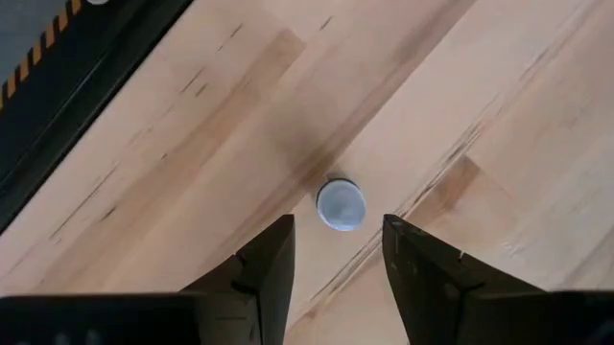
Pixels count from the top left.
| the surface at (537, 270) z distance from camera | 15.5 centimeters. |
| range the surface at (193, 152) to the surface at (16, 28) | 9.3 centimeters. |
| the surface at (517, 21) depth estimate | 14.5 centimeters. |
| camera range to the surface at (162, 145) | 14.3 centimeters. |
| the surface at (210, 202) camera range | 14.6 centimeters. |
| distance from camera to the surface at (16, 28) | 13.6 centimeters. |
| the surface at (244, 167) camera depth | 14.5 centimeters. |
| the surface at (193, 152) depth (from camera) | 14.4 centimeters. |
